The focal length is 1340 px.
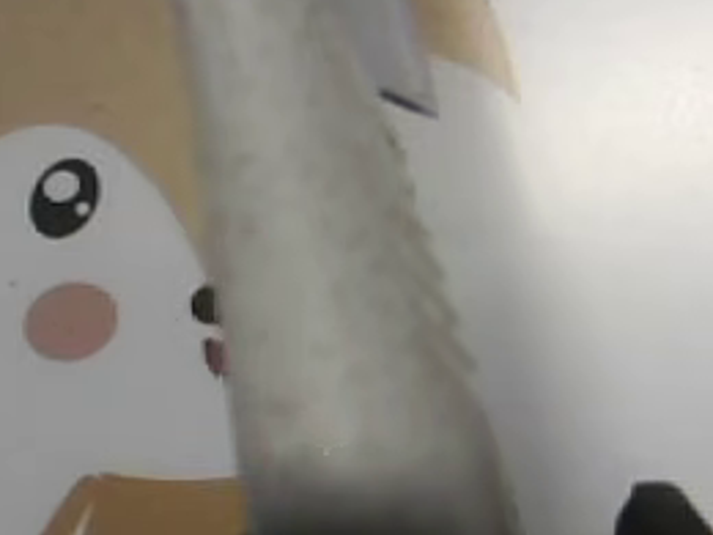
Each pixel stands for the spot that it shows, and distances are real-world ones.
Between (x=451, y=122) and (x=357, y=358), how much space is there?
0.310 ft

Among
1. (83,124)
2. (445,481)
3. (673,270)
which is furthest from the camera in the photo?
(83,124)

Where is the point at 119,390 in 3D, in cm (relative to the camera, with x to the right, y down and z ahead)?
(-3.4, 1.8, 19.5)

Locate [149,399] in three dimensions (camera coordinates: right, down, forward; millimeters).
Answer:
(-29, 19, 194)

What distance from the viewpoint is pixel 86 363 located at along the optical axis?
197mm

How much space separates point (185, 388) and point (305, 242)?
9.7cm

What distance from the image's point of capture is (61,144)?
20.2cm

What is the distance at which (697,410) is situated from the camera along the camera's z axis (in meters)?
0.172

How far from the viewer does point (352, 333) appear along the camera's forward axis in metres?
0.097

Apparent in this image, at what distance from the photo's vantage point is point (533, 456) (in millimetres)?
177

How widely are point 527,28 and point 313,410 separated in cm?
10.2

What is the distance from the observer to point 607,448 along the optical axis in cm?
17.5

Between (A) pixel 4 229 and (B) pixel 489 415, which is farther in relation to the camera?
(A) pixel 4 229

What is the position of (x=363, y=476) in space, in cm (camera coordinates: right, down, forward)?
(0.0, 1.4, 9.3)

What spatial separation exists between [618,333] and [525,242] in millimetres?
18

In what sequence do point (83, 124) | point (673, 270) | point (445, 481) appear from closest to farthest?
point (445, 481), point (673, 270), point (83, 124)

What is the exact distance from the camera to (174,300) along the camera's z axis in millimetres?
195

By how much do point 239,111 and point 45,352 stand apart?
104 millimetres

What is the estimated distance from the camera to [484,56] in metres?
0.186

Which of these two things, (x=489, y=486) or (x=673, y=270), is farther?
(x=673, y=270)

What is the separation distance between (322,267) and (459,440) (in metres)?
0.016

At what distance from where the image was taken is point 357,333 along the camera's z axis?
0.097 m
